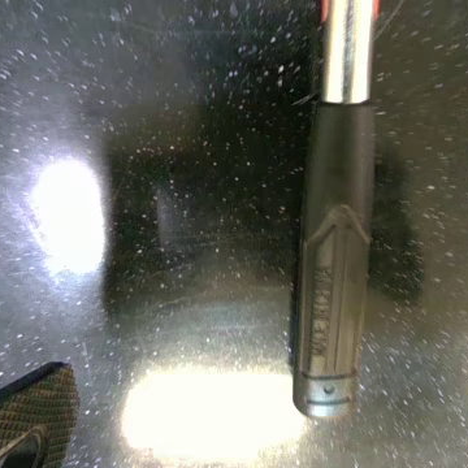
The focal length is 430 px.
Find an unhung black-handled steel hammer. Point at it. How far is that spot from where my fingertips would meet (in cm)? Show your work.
Where the fingertips would meet: pixel (277, 369), depth ≈ 9.9 cm
Unhung black-handled steel hammer: pixel (332, 260), depth ≈ 9.7 cm
Forward = object depth - fingertip depth = 9.7 - 9.9 = -0.2 cm
Right of the fingertips ≈ 1.2 cm
Down from the fingertips ≈ -2.5 cm
Straight-line distance = √(forward² + right² + down²) = √((-0.2)² + 1.2² + (-2.5)²) = 2.8 cm
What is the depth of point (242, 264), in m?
0.11
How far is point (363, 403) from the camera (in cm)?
12.3
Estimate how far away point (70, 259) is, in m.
0.10
